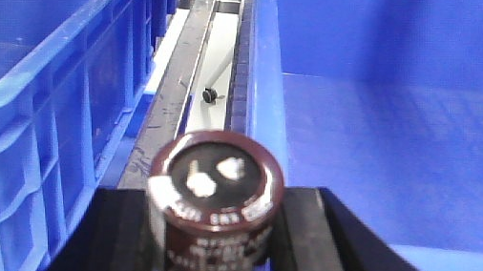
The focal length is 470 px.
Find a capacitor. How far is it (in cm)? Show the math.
Position in the image: (216, 215)
Edges: (149, 211), (267, 245)
Span in pixels = sqrt((267 - 149)^2 + (245 - 211)^2) = 123 px
True span ≈ 2.5 cm
Distance from the camera = focal length * true span / span in pixels = 470 * 2.5 / 123 = 9.6 cm
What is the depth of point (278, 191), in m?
0.10
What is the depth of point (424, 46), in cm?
57.2
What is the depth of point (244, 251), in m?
0.09
